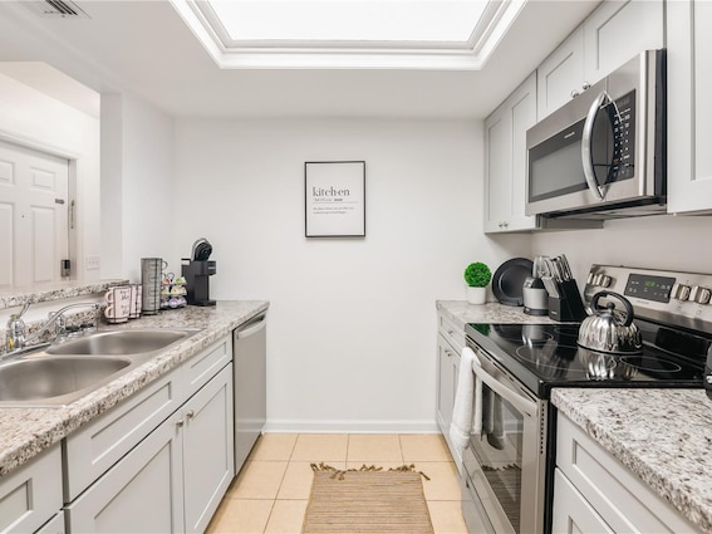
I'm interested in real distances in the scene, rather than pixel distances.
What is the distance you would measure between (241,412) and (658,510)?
6.44 feet

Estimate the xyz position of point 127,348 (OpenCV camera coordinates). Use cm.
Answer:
(-105, 38, 183)

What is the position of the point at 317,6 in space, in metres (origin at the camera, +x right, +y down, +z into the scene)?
(-0.18, -1.18, 1.79)

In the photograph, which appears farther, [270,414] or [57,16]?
[270,414]

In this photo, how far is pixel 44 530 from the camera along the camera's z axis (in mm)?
837

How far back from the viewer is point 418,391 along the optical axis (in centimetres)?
280

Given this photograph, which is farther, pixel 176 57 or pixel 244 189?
pixel 244 189

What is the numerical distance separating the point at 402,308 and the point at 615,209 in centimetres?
159

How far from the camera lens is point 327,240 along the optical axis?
278 centimetres

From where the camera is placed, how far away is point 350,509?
1.97m

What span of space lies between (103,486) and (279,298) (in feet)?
5.96

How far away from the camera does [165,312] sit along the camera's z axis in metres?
2.35

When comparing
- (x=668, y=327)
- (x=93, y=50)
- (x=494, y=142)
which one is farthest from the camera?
(x=494, y=142)

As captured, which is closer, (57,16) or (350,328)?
(57,16)

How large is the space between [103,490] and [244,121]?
2378 millimetres

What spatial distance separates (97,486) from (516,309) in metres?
2.15

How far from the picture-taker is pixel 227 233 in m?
2.80

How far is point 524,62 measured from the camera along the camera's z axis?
1.89m

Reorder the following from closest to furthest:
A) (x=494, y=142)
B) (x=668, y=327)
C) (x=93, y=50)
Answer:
(x=668, y=327)
(x=93, y=50)
(x=494, y=142)

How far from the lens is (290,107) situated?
8.32 feet

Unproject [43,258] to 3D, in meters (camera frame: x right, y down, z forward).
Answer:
(-2.44, -0.07, 3.11)

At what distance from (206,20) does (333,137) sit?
3.82 feet

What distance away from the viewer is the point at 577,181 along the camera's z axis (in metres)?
1.46
